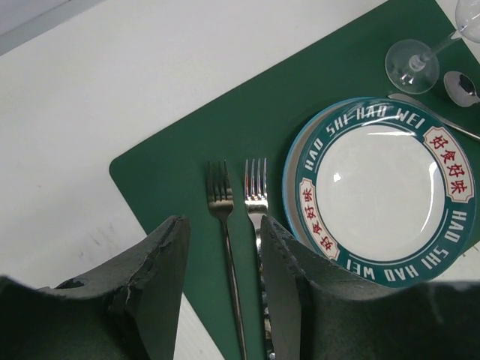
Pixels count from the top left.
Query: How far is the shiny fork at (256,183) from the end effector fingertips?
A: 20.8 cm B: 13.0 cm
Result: A
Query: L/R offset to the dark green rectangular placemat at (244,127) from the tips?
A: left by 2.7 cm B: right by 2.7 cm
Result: B
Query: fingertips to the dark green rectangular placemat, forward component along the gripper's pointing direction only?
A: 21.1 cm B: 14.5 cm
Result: A
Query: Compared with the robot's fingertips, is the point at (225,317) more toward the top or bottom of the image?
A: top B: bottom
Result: B
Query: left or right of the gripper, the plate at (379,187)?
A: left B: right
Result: B
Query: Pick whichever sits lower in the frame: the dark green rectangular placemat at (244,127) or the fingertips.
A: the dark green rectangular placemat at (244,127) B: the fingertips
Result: B
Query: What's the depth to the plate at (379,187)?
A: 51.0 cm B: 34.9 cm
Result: B
